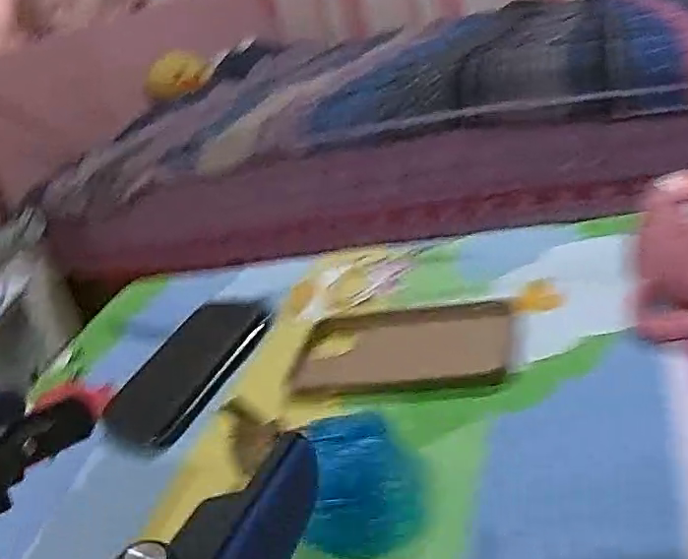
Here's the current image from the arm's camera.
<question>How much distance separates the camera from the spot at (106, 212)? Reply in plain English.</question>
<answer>63.6 inches, roughly.</answer>
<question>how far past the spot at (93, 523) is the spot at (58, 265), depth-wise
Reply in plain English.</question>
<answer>58.4 inches farther.</answer>
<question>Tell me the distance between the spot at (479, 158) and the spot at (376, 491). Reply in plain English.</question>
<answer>36.7 inches or so.</answer>
